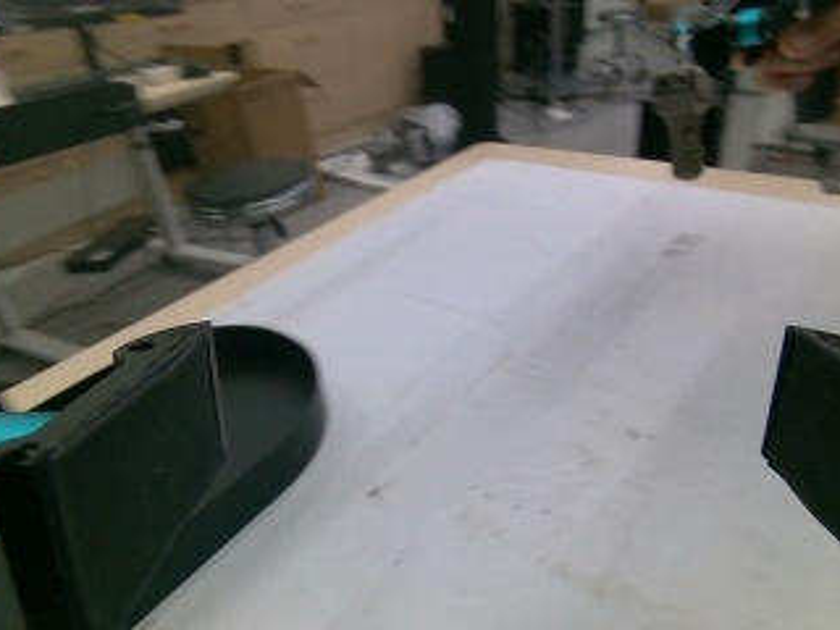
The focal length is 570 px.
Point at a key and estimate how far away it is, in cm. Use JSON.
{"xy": [683, 95], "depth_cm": 27.1}
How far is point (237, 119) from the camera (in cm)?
215.2
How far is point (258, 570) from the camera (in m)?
0.268
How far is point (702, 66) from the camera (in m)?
0.275
